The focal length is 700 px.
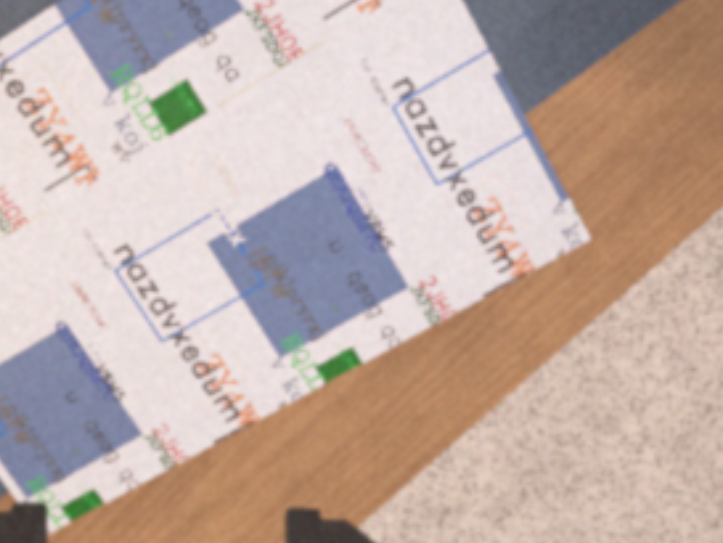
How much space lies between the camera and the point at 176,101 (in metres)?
0.288

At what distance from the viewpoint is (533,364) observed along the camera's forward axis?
35.8cm

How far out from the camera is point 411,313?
0.338 m

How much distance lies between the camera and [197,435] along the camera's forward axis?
341 millimetres

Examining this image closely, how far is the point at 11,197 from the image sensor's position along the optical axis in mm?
289

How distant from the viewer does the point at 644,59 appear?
0.319 m

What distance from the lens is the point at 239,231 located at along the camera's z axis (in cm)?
31.2

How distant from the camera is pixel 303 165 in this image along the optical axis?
1.007 feet
